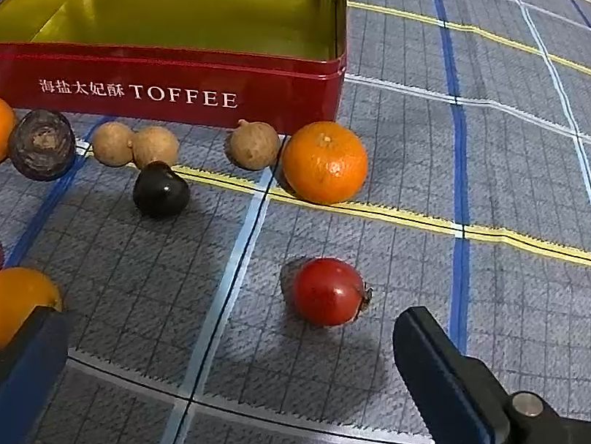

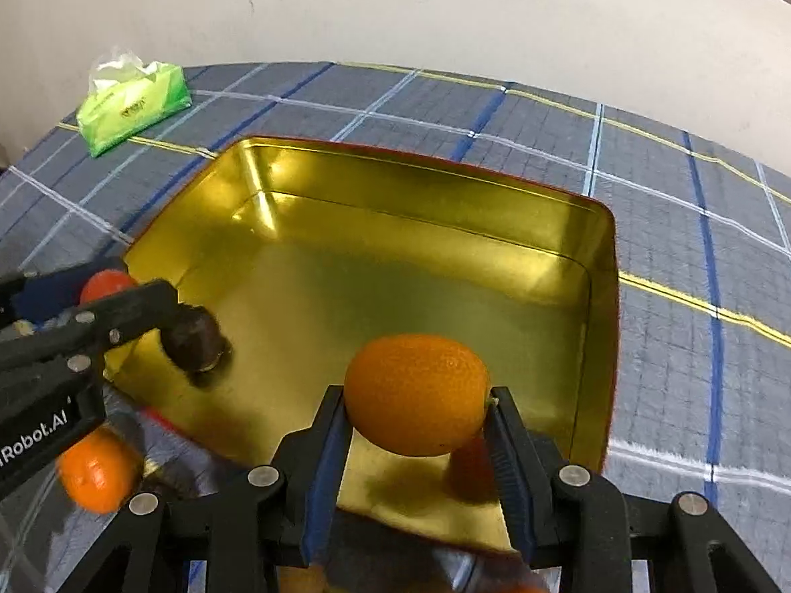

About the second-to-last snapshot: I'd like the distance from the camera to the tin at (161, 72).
It's 0.229 meters away.
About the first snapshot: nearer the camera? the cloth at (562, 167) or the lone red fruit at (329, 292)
The lone red fruit sits closer.
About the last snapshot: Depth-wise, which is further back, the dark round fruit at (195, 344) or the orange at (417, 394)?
That would be the dark round fruit.
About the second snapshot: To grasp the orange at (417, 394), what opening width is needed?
Approximately 0.039 meters.
